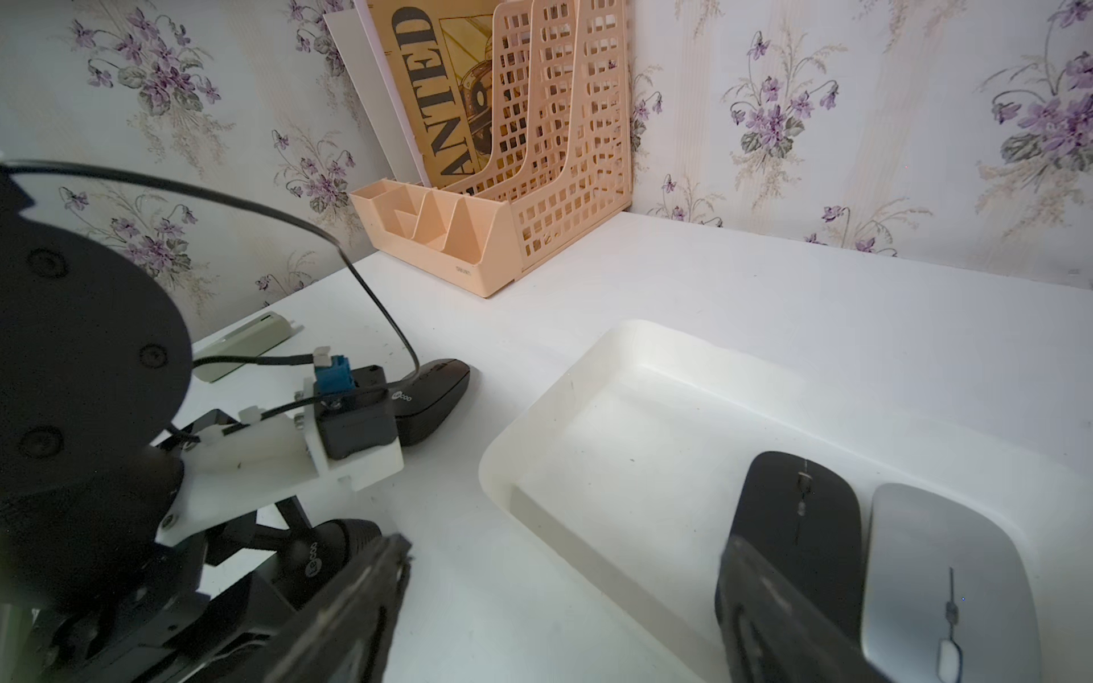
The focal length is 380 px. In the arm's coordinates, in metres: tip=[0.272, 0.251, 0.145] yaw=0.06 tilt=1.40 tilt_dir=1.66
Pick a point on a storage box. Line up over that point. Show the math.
Storage box: pixel (591, 366)
Where the gripper would land: below the image
Error right in the image ≈ 0.014 m
Error up in the image ≈ 0.198 m
Image right, in the arm's axes = (cos(yaw), sin(yaw)) = (cos(0.06), sin(0.06)) = (0.998, 0.060)
Image up, in the arm's axes = (-sin(yaw), cos(yaw)) = (-0.060, 0.998)
Move = error right * image right + error up * image up = 0.014 * (0.998, 0.060) + 0.198 * (-0.060, 0.998) = (0.002, 0.198) m
New position = tip + move = (0.272, 0.251) + (0.002, 0.198) = (0.274, 0.449) m
Distance to move = sqrt(0.002^2 + 0.198^2) = 0.198 m
Lined up before the move (within 0.02 m)? 0.198 >= 0.02, so no
